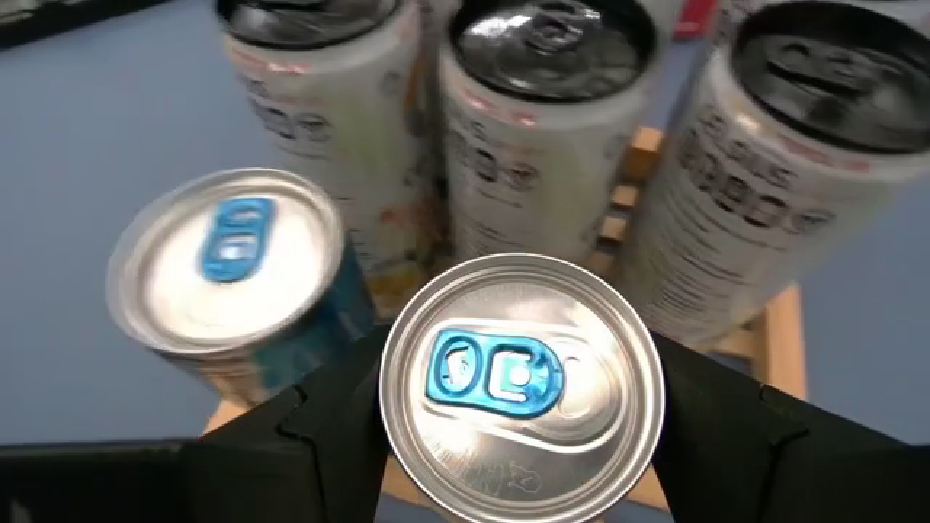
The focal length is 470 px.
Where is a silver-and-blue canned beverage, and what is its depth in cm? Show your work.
Pixel: (237, 292)
Edge pixels: (141, 340), (341, 223)
Span in pixels = √((341 − 141)² + (340 − 223)²) = 232 px
True span ≈ 4.6 cm
Depth = focal length × true span / span in pixels = 470 × 4.6 / 232 = 9.3 cm
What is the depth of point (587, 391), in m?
0.08
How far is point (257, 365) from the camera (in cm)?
9.7
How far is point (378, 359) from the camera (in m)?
0.09
